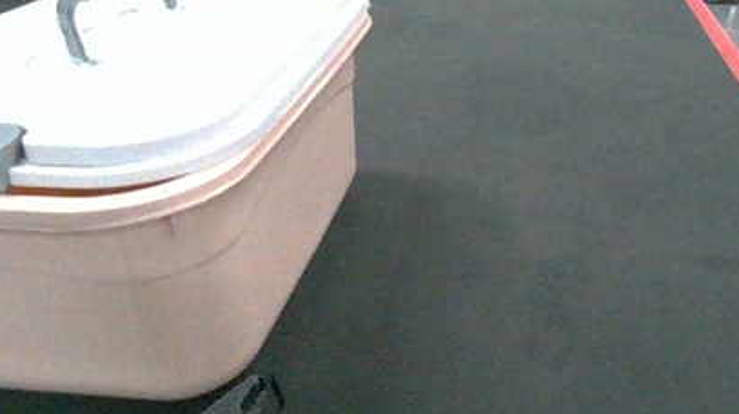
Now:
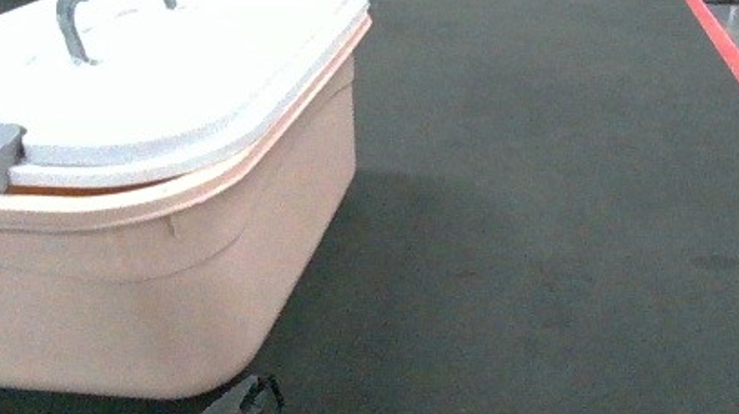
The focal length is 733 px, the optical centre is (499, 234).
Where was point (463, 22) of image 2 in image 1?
[464, 22]
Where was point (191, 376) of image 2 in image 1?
[191, 377]
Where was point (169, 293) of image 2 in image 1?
[170, 294]
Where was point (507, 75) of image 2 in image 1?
[507, 75]
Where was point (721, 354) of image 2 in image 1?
[722, 355]
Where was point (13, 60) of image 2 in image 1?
[13, 60]
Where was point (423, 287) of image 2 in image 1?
[424, 288]
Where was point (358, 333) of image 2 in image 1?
[359, 333]
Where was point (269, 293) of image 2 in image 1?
[270, 293]
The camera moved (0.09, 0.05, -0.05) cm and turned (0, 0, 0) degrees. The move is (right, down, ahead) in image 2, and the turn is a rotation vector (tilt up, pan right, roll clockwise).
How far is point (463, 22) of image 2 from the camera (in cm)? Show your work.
In image 1: (464, 22)
Lens distortion: small
Without the rotation = (464, 22) rotated by (0, 0, 0) degrees = (464, 22)
Parallax in x = 464 - 463 = 1 px, too small to triangulate
Depth by eye ~ 105.4 cm
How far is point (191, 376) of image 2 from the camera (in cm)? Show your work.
In image 1: (191, 377)
Lens distortion: small
Without the rotation = (191, 377) rotated by (0, 0, 0) degrees = (191, 377)
Parallax in y = 377 - 376 = 1 px, too small to triangulate
Depth by eye ~ 37.7 cm
